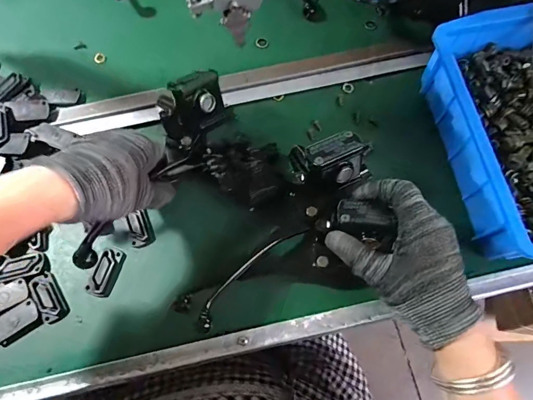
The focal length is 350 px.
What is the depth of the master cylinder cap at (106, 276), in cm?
35.9
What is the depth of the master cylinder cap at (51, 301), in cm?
35.2
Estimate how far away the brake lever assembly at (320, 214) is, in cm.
31.9
